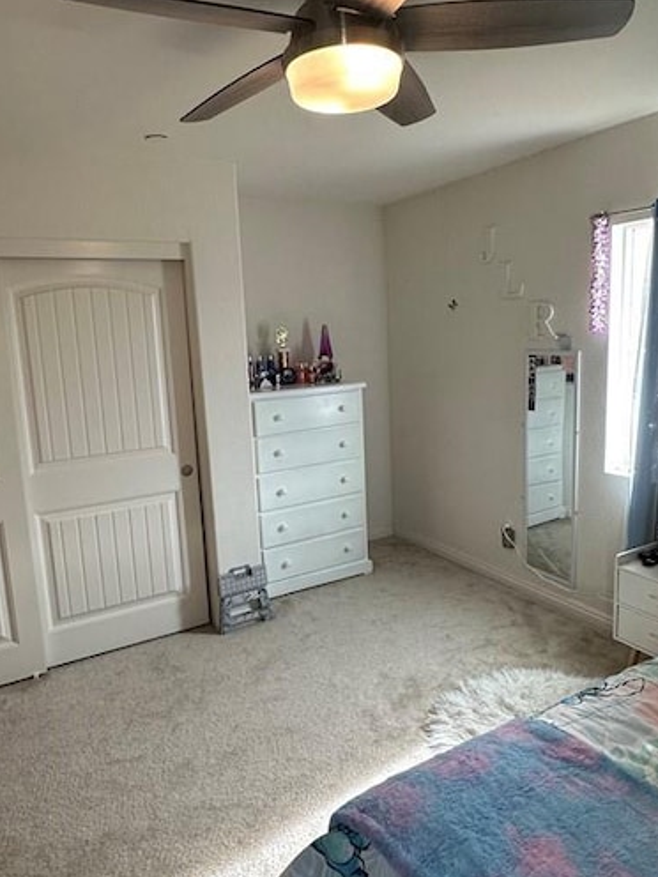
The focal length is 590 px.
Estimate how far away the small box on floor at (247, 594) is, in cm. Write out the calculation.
Endpoints: (244, 565), (244, 626)
Physical size ~ 32.7 cm
Size in the image = 626 - 565 = 61 px
Distance from the camera = focal length * physical size / size in the image = 590 * 32.7 / 61 = 316.3 cm
